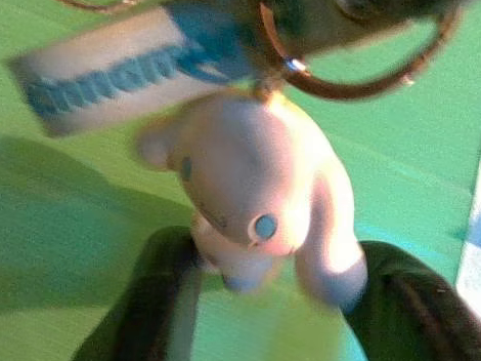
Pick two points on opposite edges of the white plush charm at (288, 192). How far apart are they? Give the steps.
Actual size ≈ 3.4 cm
Edge pixels: (198, 248), (339, 162)
Size in pixels = sqrt((339 - 198)^2 + (248 - 162)^2) = 165 px
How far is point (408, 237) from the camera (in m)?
0.139
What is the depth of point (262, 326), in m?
0.116
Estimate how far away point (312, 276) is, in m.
0.081
